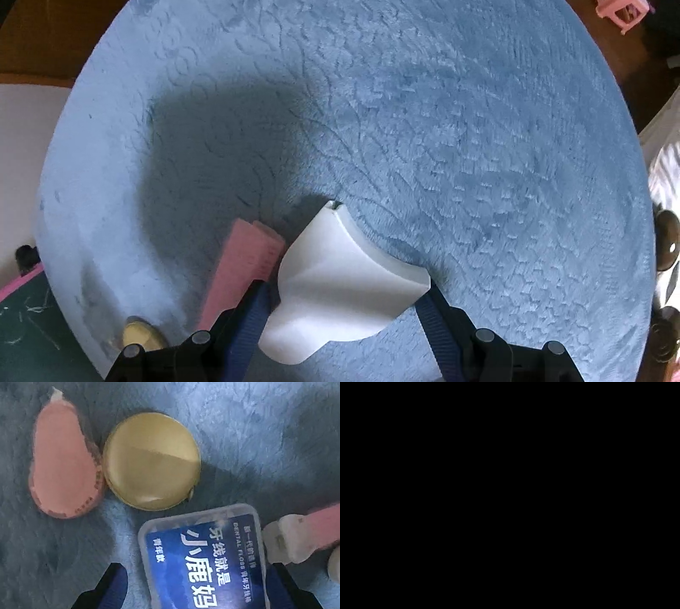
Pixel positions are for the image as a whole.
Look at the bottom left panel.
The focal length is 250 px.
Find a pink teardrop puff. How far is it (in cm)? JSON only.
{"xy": [64, 463], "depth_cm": 11.8}
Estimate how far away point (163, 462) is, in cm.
12.2
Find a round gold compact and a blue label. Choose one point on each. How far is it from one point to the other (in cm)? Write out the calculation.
Round gold compact: pixel (152, 461), depth ≈ 12.1 cm
Blue label: pixel (210, 593), depth ≈ 10.9 cm
Offset in the image plane ≈ 6.8 cm
Depth offset = 12.1 − 10.9 = 1.2 cm
Total distance = √(offset in the image plane² + depth offset²) = √(6.8² + 1.2²) = 6.9 cm
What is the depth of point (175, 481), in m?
0.124
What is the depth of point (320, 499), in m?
0.149
